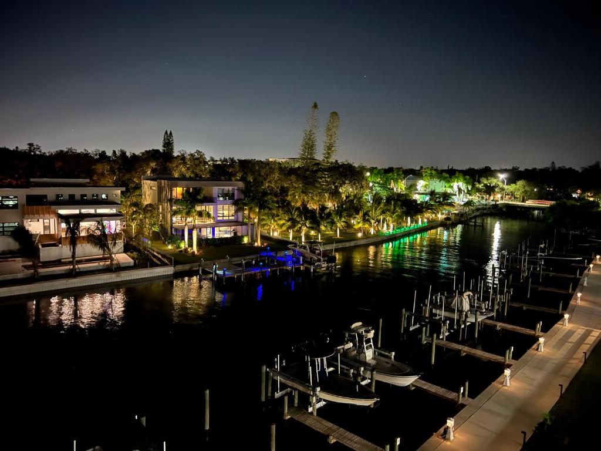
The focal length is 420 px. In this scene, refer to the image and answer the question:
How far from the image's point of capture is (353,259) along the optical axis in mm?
46375

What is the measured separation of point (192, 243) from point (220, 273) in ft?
33.4

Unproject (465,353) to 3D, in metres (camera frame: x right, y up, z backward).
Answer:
(8.53, -6.59, -21.75)

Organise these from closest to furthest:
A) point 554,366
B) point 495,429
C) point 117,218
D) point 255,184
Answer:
point 495,429, point 554,366, point 117,218, point 255,184

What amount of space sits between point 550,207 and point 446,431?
6658 cm

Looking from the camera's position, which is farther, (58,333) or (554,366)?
(58,333)

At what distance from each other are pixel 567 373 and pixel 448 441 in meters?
7.79

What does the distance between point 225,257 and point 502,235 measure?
50.7 meters

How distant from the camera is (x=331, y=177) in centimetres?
7669

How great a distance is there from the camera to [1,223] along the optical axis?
3716cm

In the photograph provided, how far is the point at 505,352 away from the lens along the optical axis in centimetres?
2192

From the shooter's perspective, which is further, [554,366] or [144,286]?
[144,286]

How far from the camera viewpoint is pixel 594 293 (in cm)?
3066

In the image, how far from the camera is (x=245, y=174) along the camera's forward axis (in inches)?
2830

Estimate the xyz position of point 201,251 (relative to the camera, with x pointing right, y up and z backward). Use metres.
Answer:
(-10.03, -2.57, -42.50)

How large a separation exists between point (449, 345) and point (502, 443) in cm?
979

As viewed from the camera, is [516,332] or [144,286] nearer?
[516,332]

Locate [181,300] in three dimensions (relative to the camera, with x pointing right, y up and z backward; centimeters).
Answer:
(-845, -529, -2981)

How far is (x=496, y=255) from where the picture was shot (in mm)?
52281

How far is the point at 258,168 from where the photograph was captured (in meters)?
76.2

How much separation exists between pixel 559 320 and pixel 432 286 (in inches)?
473

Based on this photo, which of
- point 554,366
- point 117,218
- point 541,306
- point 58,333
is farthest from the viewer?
point 117,218

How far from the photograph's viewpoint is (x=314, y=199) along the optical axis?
206ft
